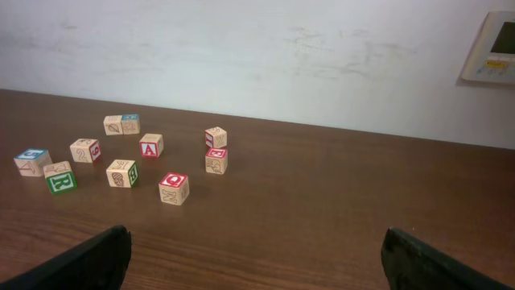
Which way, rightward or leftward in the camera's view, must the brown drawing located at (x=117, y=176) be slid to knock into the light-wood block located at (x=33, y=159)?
Leftward.
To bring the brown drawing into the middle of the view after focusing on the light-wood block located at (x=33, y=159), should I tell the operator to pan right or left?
Right.
